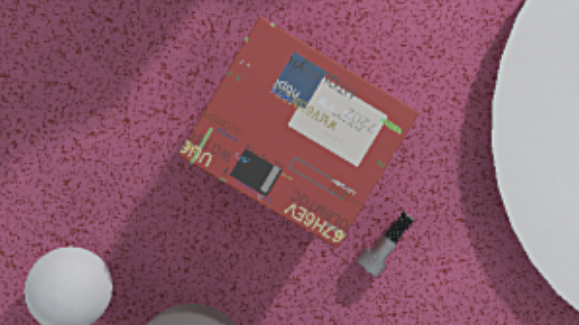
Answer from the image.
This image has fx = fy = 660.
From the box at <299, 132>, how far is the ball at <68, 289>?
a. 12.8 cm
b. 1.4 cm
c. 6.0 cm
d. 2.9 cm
a.
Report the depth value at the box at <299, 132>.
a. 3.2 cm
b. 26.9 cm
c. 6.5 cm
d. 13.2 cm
b.
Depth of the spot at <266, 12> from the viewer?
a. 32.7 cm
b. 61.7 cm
a.
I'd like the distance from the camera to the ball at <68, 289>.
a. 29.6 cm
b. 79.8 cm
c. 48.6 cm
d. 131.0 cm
a.
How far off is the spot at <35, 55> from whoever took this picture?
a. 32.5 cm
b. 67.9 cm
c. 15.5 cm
a.
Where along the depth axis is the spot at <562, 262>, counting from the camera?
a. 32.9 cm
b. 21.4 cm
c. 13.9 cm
a.
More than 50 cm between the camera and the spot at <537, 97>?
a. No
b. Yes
a.
